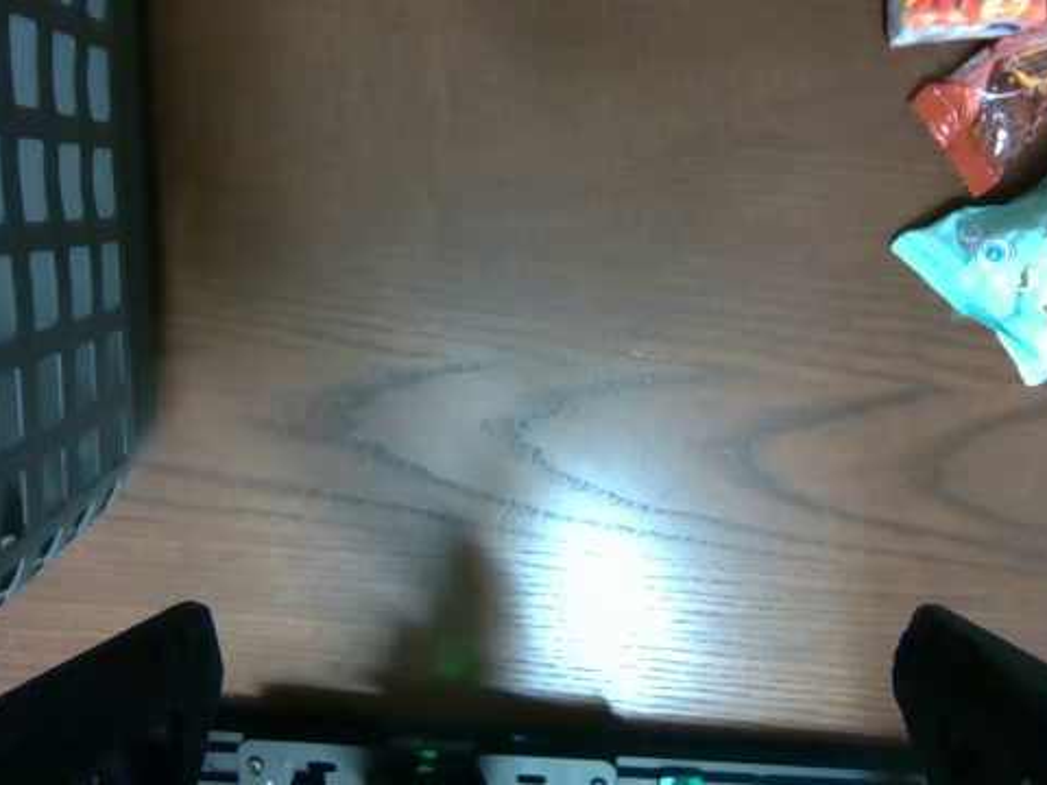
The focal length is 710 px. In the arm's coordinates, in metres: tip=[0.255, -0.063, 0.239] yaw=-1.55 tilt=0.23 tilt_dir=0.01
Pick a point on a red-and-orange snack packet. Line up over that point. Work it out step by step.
Red-and-orange snack packet: at (989, 110)
Spot straight below the gripper: (551, 345)
Error right in the picture ≈ 0.182 m
Error up in the picture ≈ 0.106 m
Picture right, in the arm's axes = (cos(yaw), sin(yaw)) = (cos(-1.55), sin(-1.55)) = (0.021, -1.000)
Picture up, in the arm's axes = (-sin(yaw), cos(yaw)) = (1.000, 0.021)
Move = error right * picture right + error up * picture up = 0.182 * (0.021, -1.000) + 0.106 * (1.000, 0.021) = (0.110, -0.180) m
Target = tip + move = (0.255, -0.063) + (0.110, -0.180) = (0.365, -0.243) m
Distance to move = sqrt(0.110^2 + (-0.180)^2) = 0.211 m
Already lined up (within 0.02 m)? 0.211 >= 0.02, so no
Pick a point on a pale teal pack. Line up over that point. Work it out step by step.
Pale teal pack: at (1026, 258)
Spot straight below the gripper: (551, 345)
Error right in the picture ≈ 0.193 m
Error up in the picture ≈ 0.046 m
Picture right, in the arm's axes = (cos(yaw), sin(yaw)) = (cos(-1.55), sin(-1.55)) = (0.021, -1.000)
Picture up, in the arm's axes = (-sin(yaw), cos(yaw)) = (1.000, 0.021)
Move = error right * picture right + error up * picture up = 0.193 * (0.021, -1.000) + 0.046 * (1.000, 0.021) = (0.050, -0.192) m
Target = tip + move = (0.255, -0.063) + (0.050, -0.192) = (0.305, -0.255) m
Distance to move = sqrt(0.050^2 + (-0.192)^2) = 0.198 m
Already lined up (within 0.02 m)? 0.198 >= 0.02, so no
